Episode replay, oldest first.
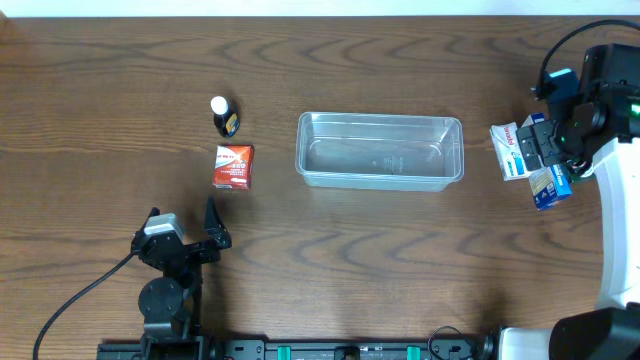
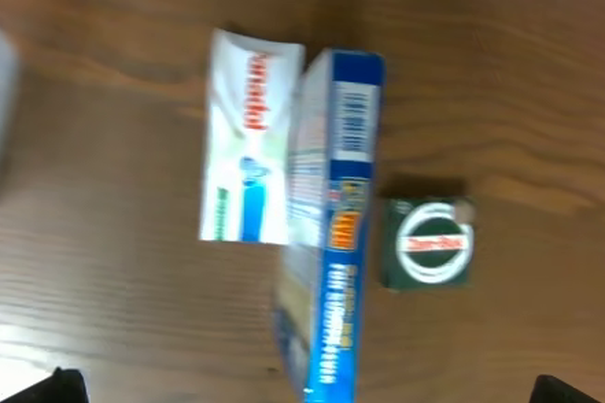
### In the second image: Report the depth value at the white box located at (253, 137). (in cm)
25.6

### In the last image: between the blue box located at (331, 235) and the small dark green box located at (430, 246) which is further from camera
small dark green box

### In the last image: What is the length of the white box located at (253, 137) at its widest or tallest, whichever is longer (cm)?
11.7

